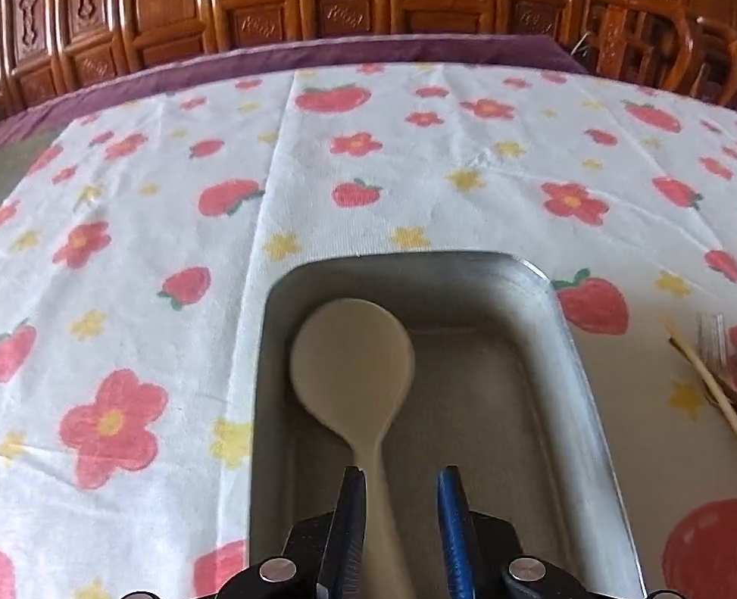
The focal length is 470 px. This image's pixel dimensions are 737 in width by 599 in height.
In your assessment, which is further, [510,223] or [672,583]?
[510,223]

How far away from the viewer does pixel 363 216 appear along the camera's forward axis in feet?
1.032

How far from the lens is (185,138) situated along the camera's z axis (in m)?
0.431

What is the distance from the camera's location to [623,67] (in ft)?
2.540

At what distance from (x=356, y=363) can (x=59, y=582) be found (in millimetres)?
182

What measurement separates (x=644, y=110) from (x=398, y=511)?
55.3 centimetres

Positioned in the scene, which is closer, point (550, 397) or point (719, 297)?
point (550, 397)

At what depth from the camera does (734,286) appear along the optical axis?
0.265 metres

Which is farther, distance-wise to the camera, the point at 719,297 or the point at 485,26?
the point at 485,26

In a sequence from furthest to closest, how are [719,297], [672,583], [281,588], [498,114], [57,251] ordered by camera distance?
[498,114], [57,251], [719,297], [672,583], [281,588]

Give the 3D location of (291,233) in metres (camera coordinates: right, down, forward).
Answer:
(-0.051, -0.044, 0.306)

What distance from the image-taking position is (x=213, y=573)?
0.161 meters

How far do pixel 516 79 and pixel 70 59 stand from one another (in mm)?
1223

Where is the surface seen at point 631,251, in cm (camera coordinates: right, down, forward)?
(18.1, -3.9, 28.8)

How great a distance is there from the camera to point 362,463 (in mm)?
177

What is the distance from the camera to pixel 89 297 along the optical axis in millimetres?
280

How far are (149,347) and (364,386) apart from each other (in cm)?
13.5

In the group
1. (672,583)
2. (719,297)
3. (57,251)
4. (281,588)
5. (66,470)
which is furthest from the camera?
(57,251)

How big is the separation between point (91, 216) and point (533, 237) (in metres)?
0.354

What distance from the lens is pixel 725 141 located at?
44.7 cm

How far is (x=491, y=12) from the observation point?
1.003 metres

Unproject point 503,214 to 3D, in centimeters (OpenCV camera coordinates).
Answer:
(9.3, -6.1, 31.4)

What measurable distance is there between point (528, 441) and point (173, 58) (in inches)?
49.91
